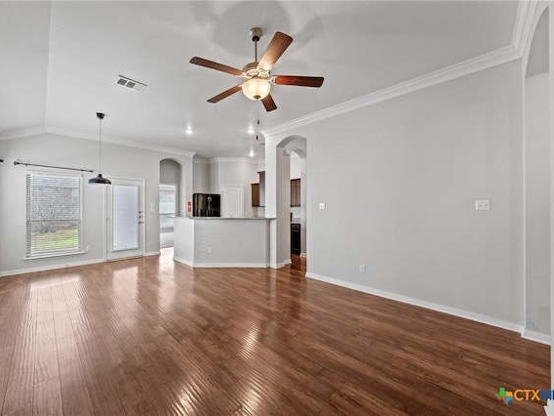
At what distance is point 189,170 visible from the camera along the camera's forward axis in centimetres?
761

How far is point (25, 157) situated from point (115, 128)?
175cm

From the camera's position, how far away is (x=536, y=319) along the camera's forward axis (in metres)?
2.51

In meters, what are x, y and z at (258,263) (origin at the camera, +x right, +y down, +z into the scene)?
(-0.40, 1.19, 5.34)

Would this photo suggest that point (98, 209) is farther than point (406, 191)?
Yes

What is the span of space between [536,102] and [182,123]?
4.99 metres

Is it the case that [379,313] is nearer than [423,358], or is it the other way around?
[423,358]

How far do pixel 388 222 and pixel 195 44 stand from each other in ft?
10.6

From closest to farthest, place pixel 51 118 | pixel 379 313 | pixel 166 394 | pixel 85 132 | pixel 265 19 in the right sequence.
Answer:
pixel 166 394 < pixel 265 19 < pixel 379 313 < pixel 51 118 < pixel 85 132

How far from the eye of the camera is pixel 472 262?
296 centimetres

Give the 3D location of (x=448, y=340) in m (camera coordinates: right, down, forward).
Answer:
(1.67, 1.29, 2.50)

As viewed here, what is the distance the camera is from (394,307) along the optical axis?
10.8 feet

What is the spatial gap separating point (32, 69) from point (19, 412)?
330cm

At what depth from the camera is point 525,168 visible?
258cm

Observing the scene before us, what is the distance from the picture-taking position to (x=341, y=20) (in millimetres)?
2186

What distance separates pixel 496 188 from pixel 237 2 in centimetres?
318

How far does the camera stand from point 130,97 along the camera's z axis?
3606 millimetres

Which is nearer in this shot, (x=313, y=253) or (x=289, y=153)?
(x=313, y=253)

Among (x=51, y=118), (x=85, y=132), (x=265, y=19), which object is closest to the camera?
(x=265, y=19)

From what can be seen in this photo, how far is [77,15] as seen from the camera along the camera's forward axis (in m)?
2.02

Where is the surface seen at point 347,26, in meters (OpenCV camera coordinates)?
(0.64, -1.64, 2.28)

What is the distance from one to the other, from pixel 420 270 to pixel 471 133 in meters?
1.75

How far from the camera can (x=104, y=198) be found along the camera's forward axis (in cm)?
573
